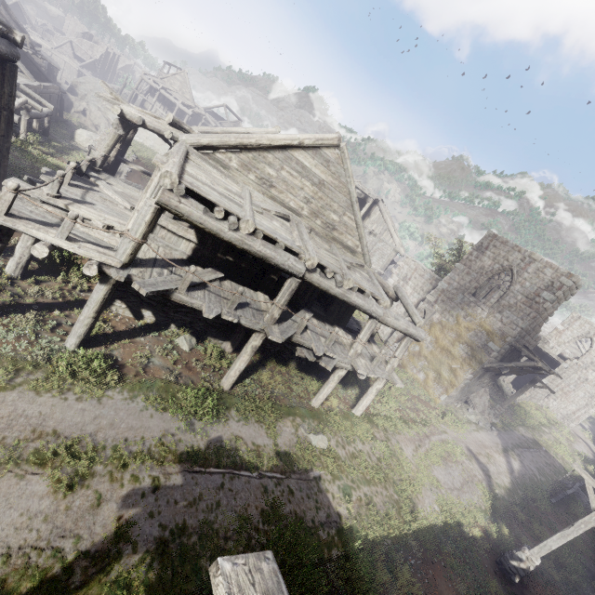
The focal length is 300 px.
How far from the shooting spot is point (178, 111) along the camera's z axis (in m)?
44.5

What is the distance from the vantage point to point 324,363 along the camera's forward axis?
434 inches

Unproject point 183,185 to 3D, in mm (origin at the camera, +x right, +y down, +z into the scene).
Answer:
(-2825, -2779, 7379)

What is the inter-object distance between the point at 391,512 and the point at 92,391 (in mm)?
10077

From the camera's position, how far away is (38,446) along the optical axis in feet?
19.1

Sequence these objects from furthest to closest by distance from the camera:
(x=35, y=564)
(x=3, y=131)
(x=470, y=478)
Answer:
(x=470, y=478) → (x=3, y=131) → (x=35, y=564)

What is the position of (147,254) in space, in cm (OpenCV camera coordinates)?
(-447, -129, 885)

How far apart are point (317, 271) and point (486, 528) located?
43.2ft

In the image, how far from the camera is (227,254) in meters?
10.5

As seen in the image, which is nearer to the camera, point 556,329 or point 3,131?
point 3,131

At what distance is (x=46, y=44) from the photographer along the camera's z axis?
2231 inches

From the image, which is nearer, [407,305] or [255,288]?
[255,288]

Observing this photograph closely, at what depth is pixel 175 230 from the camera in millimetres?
9625

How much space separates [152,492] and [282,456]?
3.96 meters

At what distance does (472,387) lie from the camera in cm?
2161

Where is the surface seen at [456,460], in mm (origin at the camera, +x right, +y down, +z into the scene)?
(8428, 8625, 15727)

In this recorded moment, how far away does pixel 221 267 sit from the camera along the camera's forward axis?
10.8 m

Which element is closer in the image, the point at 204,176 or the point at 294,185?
the point at 204,176

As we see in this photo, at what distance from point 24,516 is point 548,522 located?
2265 cm

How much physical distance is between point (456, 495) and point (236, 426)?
10.8 m

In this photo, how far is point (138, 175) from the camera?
89.2ft

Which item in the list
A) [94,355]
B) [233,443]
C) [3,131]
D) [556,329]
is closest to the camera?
[94,355]

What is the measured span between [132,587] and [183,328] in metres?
7.20
